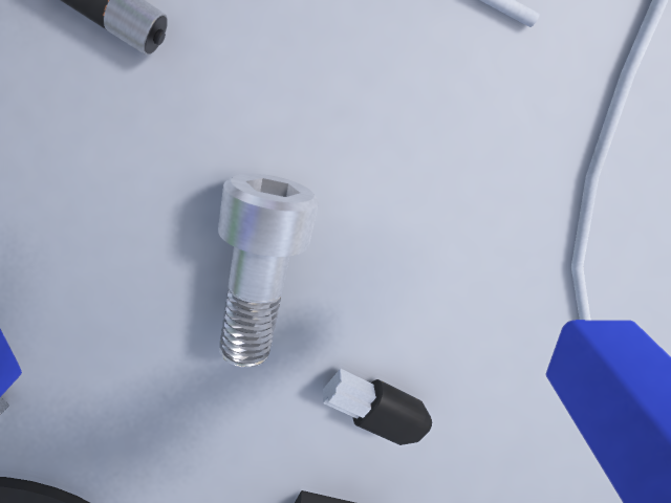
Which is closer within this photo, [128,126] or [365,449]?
[128,126]

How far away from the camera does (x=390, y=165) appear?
4.52 inches

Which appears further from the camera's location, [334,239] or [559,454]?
[559,454]

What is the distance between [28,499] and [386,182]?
0.625ft

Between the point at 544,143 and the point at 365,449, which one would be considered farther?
the point at 365,449

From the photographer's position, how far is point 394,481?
174 millimetres

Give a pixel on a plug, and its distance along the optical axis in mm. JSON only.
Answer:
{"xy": [379, 408], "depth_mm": 138}

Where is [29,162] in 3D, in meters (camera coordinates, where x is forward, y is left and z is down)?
(0.110, 0.085, -0.025)

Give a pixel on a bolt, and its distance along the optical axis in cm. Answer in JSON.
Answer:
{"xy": [258, 274], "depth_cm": 10.5}

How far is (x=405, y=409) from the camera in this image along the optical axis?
141 millimetres

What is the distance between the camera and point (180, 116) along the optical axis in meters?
0.107

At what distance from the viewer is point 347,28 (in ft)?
0.328

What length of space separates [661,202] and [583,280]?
0.032 metres

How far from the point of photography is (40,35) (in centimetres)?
9.8

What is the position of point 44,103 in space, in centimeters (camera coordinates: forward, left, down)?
(10.4, 7.6, -3.9)

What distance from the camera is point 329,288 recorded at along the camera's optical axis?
13.1cm

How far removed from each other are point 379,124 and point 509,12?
0.040m

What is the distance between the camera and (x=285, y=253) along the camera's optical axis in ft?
0.327

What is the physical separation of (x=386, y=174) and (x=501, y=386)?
96mm
